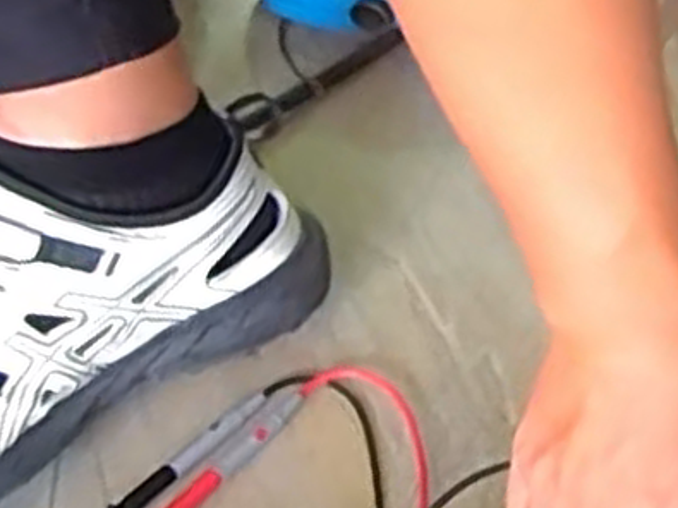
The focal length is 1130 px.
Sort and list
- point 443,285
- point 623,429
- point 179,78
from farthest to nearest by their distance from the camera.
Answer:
point 443,285, point 179,78, point 623,429

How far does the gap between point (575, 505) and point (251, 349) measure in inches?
9.36

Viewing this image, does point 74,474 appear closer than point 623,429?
No

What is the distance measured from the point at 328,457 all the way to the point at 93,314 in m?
0.125

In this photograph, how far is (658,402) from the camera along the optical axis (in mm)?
360

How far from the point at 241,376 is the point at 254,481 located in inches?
2.38

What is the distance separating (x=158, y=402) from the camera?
582mm

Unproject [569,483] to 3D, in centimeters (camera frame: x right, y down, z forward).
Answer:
(7.9, 7.9, 38.0)

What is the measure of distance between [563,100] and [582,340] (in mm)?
90

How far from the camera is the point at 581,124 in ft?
1.049

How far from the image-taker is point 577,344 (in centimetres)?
37.1

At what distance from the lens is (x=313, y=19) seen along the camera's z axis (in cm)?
77.2

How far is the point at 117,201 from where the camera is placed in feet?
1.677

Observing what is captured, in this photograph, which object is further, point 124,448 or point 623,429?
point 124,448

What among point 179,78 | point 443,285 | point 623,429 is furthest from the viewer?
point 443,285

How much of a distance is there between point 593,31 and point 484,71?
1.37 inches

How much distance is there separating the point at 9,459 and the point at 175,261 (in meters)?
0.112

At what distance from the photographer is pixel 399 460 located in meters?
0.538

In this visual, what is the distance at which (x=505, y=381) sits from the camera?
56.3cm

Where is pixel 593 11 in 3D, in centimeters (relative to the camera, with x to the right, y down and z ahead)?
(6.7, -6.5, 29.7)

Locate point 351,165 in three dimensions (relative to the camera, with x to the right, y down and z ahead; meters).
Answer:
(0.009, -0.052, 0.679)

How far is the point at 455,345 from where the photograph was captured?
582 millimetres
